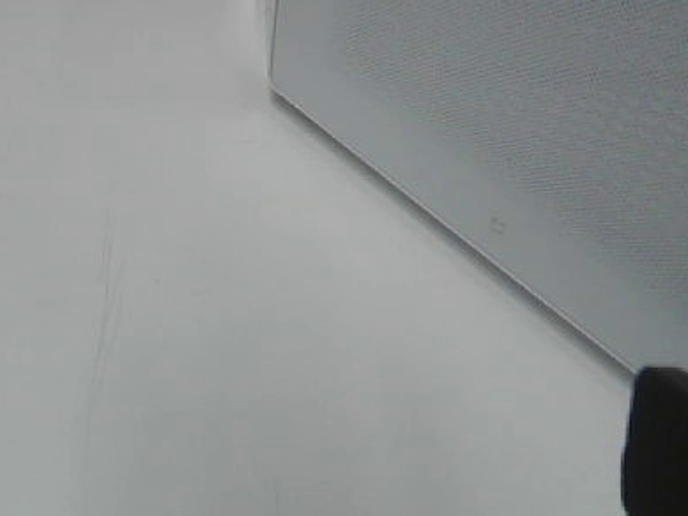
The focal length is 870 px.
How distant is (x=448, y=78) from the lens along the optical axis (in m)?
0.418

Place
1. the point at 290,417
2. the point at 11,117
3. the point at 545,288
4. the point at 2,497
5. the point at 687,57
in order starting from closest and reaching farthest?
1. the point at 687,57
2. the point at 2,497
3. the point at 290,417
4. the point at 545,288
5. the point at 11,117

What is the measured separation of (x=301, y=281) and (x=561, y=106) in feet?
0.504

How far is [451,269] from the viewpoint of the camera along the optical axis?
0.461 m

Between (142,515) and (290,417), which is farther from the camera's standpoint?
(290,417)

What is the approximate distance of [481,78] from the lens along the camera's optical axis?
1.321 feet

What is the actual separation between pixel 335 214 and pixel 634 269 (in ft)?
0.514

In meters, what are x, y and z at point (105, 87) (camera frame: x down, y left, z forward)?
(-0.104, 0.146, 0.523)

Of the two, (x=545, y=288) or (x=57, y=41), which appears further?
(x=57, y=41)

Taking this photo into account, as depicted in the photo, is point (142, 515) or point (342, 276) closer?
point (142, 515)

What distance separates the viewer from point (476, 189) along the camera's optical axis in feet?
1.465

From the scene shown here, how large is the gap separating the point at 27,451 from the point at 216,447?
0.266 ft

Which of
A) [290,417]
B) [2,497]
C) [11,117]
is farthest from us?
[11,117]

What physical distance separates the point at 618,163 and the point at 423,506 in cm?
16.5

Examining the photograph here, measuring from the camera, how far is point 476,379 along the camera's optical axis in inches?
16.58

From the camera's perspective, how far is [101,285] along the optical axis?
431 mm

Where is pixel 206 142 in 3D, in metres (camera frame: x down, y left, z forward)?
(-0.068, 0.080, 0.502)

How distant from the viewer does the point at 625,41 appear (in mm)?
340

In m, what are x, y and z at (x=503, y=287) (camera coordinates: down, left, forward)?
(0.015, -0.082, 0.457)

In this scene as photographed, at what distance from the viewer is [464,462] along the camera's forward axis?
1.290 ft

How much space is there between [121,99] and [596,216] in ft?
0.937

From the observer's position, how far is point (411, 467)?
38.9cm

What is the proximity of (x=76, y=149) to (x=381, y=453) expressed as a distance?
244mm
